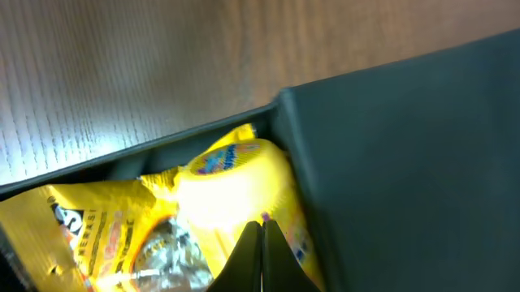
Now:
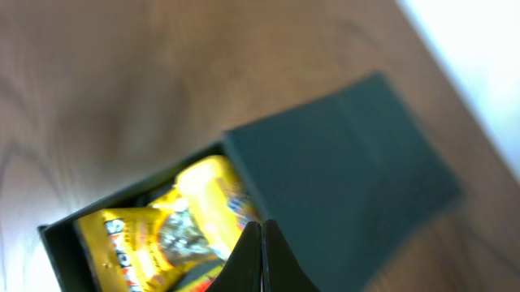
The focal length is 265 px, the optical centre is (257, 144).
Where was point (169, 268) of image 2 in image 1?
out of view
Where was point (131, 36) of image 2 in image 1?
out of view
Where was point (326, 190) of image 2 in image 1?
[443, 229]
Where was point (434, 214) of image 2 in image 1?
out of view
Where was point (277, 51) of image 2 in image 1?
out of view
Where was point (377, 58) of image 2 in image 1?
out of view
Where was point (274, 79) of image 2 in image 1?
out of view
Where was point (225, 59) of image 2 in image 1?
out of view
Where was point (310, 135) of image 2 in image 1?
[439, 121]
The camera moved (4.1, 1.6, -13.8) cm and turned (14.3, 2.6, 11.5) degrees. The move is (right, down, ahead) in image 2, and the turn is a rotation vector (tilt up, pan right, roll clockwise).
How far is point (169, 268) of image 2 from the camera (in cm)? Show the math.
In image 1: out of view, so can't triangulate
Depth ≈ 26.2 cm
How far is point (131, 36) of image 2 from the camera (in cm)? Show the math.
In image 1: out of view, so can't triangulate
Depth ≈ 35.6 cm
